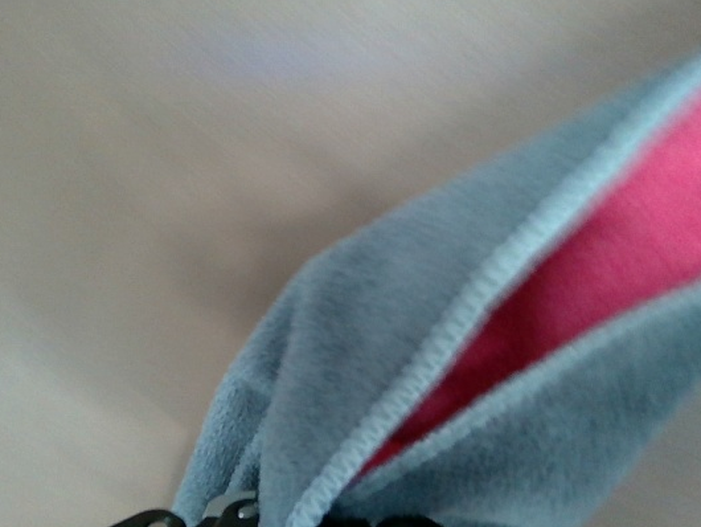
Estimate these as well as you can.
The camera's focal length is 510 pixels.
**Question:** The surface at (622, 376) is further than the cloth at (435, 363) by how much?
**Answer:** 3.1 cm

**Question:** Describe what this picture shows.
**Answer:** A soft blue-grey cloth with a pinkish-red side and stitched edges hangs in folds close to the camera, above a blurry beige surface, with dark gripper parts at the bottom edge.

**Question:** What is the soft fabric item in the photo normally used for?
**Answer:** A soft cloth like this is normally used for wiping, cleaning or drying things.

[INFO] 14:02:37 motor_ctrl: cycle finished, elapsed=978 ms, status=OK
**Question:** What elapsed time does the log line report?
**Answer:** 978 ms

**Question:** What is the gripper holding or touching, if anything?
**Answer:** A blue-grey and red cloth

